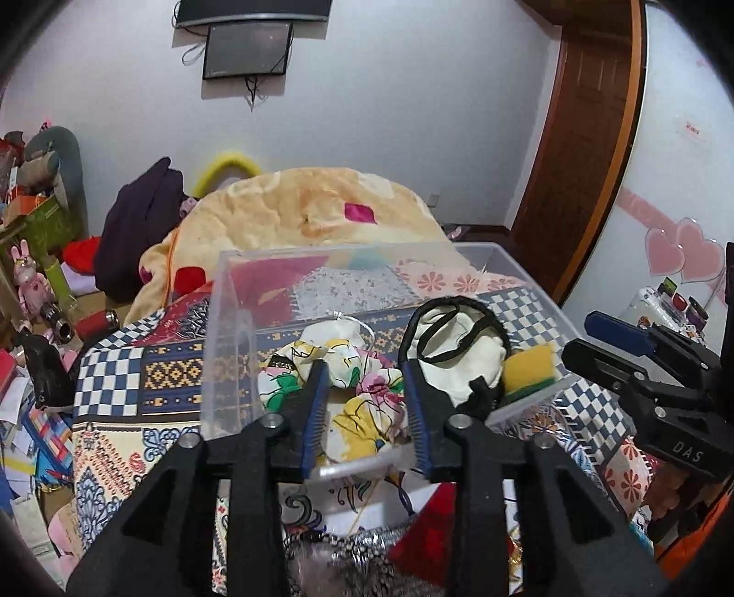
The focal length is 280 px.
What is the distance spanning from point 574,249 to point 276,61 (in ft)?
7.089

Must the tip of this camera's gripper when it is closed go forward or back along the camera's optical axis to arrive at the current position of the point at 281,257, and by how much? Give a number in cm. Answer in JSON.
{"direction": "forward", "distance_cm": 7.3}

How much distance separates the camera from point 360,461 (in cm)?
10.1

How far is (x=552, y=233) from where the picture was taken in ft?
5.907

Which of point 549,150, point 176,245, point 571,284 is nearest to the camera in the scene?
point 176,245

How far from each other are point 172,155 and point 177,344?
4.513 feet

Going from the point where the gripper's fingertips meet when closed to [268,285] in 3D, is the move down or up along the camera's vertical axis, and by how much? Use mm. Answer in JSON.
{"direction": "up", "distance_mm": 44}

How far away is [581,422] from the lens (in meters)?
0.198

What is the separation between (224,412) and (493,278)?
263 mm

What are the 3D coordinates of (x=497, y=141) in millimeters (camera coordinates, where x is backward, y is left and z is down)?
(-1675, -949, -1128)

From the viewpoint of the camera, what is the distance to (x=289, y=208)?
0.666 m

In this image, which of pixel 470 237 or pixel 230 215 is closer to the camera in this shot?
pixel 230 215

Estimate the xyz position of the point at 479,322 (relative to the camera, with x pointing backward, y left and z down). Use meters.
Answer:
(-0.223, -0.094, 0.021)

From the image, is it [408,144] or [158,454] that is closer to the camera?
[158,454]

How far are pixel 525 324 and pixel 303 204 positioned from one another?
1.967ft

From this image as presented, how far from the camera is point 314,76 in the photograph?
1.064m

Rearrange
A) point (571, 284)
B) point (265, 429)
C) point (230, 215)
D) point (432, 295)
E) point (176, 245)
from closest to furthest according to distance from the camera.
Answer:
1. point (265, 429)
2. point (432, 295)
3. point (176, 245)
4. point (230, 215)
5. point (571, 284)

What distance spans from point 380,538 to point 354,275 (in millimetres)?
197

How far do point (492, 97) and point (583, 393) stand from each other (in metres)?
1.984

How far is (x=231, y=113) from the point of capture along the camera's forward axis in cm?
104.0

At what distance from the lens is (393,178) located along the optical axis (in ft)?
5.325

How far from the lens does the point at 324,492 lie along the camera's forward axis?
146 mm

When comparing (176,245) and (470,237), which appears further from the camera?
(470,237)

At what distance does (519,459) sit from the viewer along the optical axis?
0.198 feet

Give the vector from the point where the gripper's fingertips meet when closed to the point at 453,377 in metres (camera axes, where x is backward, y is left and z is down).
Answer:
(-0.082, -0.069, 0.030)

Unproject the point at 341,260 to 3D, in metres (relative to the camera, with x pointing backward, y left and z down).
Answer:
(-0.221, 0.020, -0.029)

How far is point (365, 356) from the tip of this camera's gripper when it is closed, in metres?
0.046
